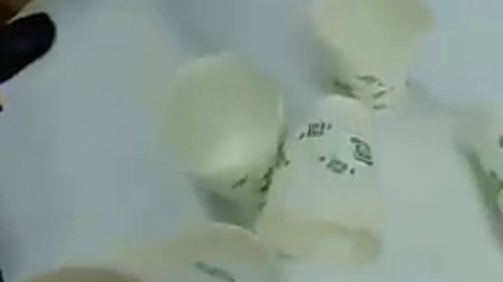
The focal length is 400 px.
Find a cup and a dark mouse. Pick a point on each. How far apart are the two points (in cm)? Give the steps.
Cup: pixel (368, 25), depth ≈ 23.3 cm
Dark mouse: pixel (18, 44), depth ≈ 34.7 cm
Offset in the image plane ≈ 33.3 cm
Depth offset = 34.7 − 23.3 = 11.4 cm
Total distance = √(offset in the image plane² + depth offset²) = √(33.3² + 11.4²) = 35.2 cm
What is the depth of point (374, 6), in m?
0.24
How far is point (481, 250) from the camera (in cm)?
23.3
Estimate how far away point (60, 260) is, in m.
0.26
